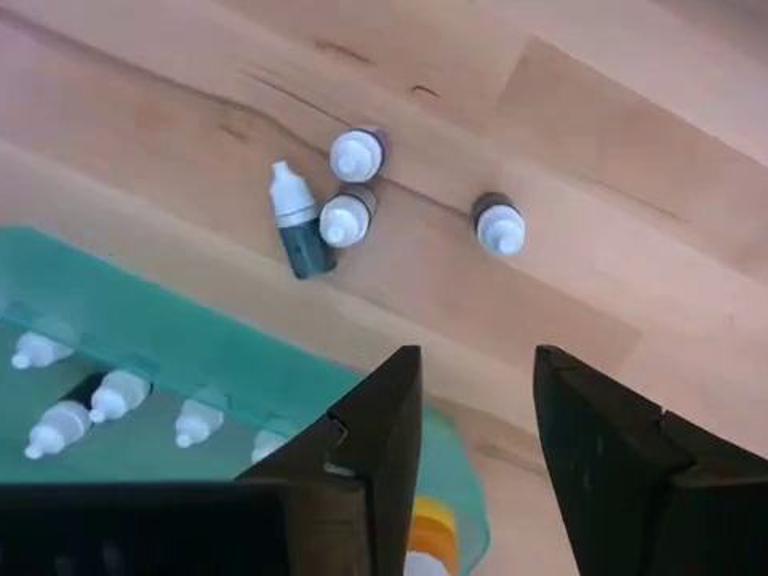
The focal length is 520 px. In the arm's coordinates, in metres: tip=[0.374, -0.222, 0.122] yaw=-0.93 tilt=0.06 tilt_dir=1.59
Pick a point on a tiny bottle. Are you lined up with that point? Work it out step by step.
Tiny bottle: at (348, 213)
Where the gripper would land: (476, 234)
Error right in the image: about -0.047 m
Error up in the image: about 0.017 m
Image right, in the arm's axes = (cos(yaw), sin(yaw)) = (cos(-0.93), sin(-0.93)) = (0.598, -0.802)
Image up, in the arm's axes = (-sin(yaw), cos(yaw)) = (0.802, 0.598)
Move = error right * image right + error up * image up = -0.047 * (0.598, -0.802) + 0.017 * (0.802, 0.598) = (-0.014, 0.048) m
Target = tip + move = (0.374, -0.222) + (-0.014, 0.048) = (0.360, -0.174) m
Distance to move = sqrt((-0.014)^2 + 0.048^2) = 0.050 m
Lined up (within 0.02 m)? 0.050 >= 0.02, so no
